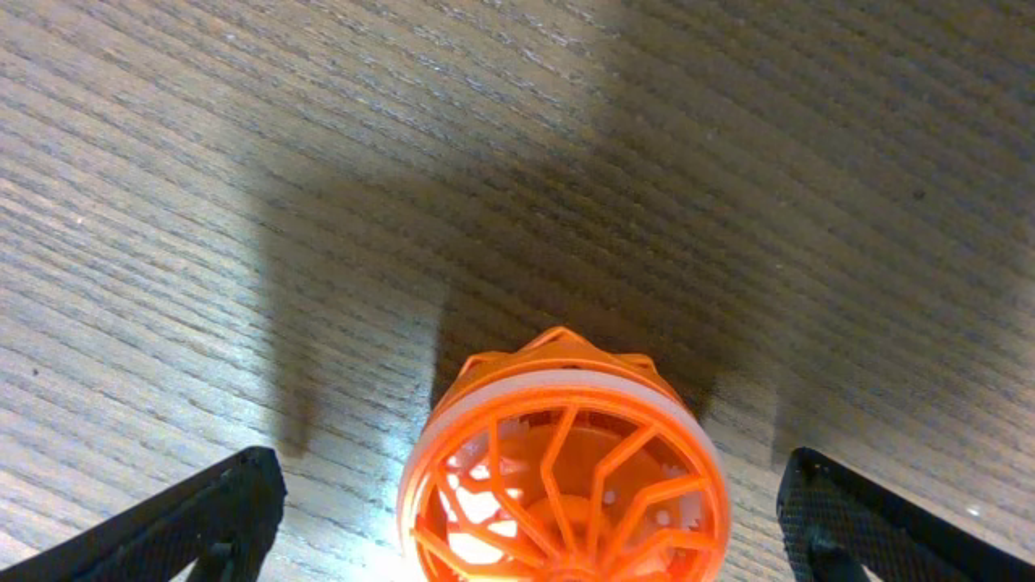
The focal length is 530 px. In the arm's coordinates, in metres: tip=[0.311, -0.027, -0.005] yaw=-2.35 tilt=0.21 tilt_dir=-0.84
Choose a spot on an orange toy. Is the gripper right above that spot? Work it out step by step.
Orange toy: at (561, 487)
Going straight down, the gripper lands at: (516, 477)
Gap right in the picture: about 0.006 m
Gap up in the picture: about 0.010 m
Picture right, in the arm's axes = (cos(yaw), sin(yaw)) = (cos(-2.35), sin(-2.35)) = (-0.703, -0.711)
Picture up, in the arm's axes = (-sin(yaw), cos(yaw)) = (0.711, -0.703)
Move = gap right * picture right + gap up * picture up = 0.006 * (-0.703, -0.711) + 0.010 * (0.711, -0.703) = (0.003, -0.011) m
Goal = tip + move = (0.311, -0.027) + (0.003, -0.011) = (0.314, -0.038) m
Distance to move = sqrt(0.003^2 + (-0.011)^2) = 0.011 m
Lined up (within 0.02 m)? 0.011 < 0.02, so yes
